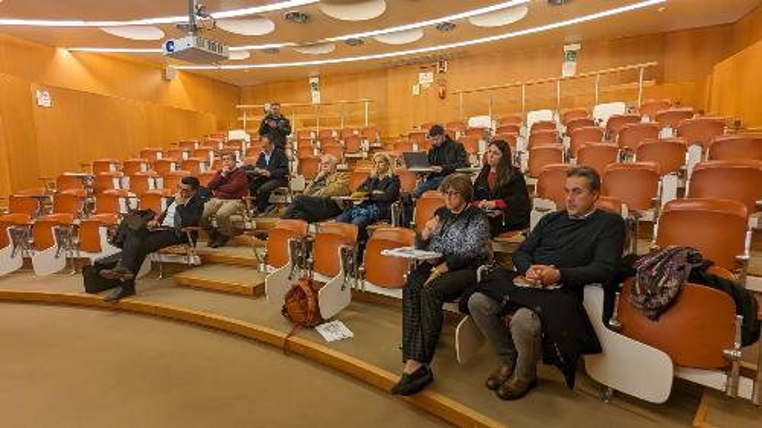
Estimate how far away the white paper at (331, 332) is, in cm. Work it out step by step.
Edge pixels: (314, 328), (353, 335)
Actual size ≈ 23.9 cm
Size in the image = √((353 - 314)² + (335 - 328)²) = 40 px
Focal length ≈ 450 px
Depth = focal length × actual size / size in the image = 450 × 23.9 / 40 = 268.9 cm
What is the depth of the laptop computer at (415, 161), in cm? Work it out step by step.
Edge pixels: (403, 161), (428, 161)
Actual size ≈ 20.6 cm
Size in the image = 428 - 403 = 25 px
Depth = focal length × actual size / size in the image = 450 × 20.6 / 25 = 370.8 cm
